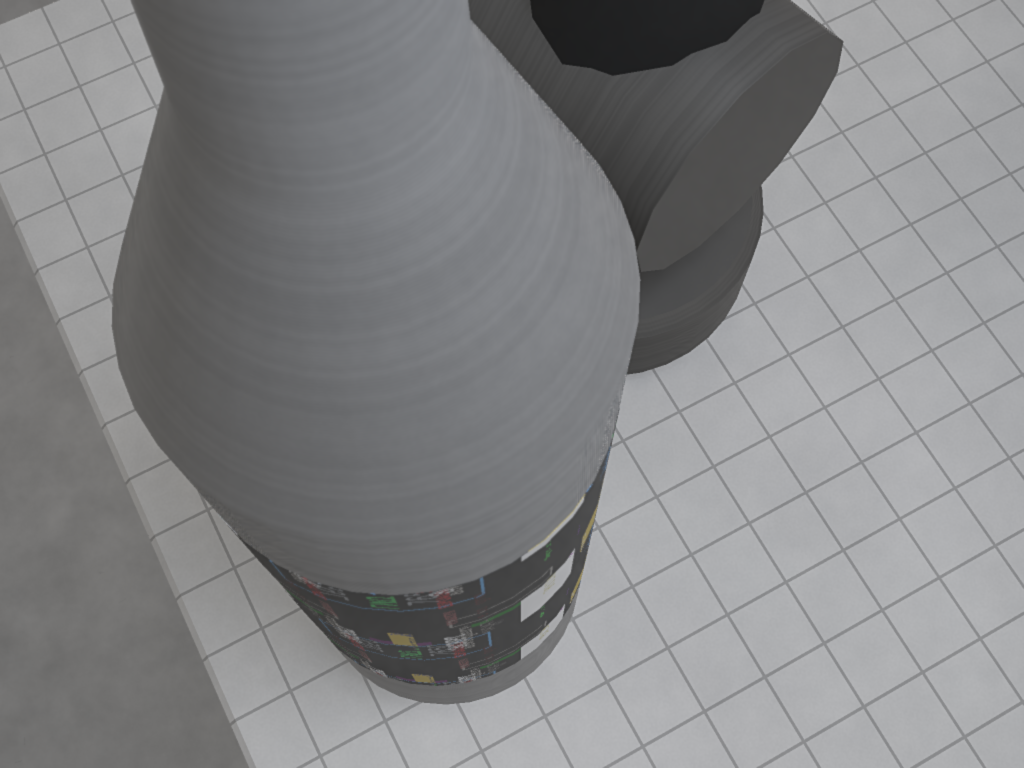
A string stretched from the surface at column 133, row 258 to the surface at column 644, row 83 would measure 14 centimetres.
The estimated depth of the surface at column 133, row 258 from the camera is 15 centimetres.
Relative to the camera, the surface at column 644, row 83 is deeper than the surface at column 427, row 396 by 12 centimetres.
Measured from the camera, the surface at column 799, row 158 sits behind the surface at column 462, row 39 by 28 centimetres.
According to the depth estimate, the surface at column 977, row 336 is 37 centimetres from the camera.
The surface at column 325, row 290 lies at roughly 13 centimetres from the camera.
